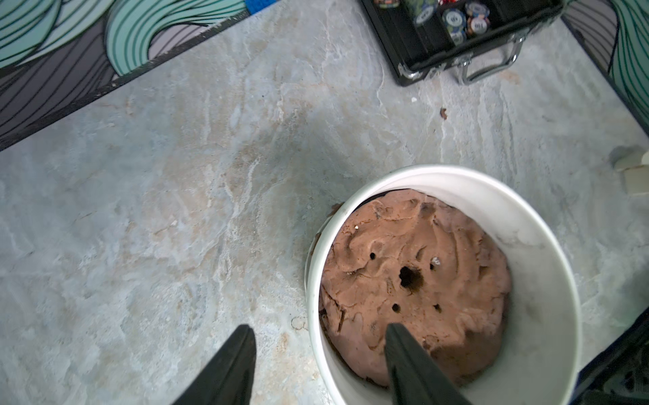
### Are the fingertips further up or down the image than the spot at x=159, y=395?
up

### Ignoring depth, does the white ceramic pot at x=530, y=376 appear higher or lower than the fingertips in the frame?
lower

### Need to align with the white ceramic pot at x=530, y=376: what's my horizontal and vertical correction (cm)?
right by 16.9; down by 11.0

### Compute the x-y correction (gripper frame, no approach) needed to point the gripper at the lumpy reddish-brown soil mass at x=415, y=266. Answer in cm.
right by 9.1; down by 6.0

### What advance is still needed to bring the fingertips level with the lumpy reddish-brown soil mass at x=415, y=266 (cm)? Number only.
10.7

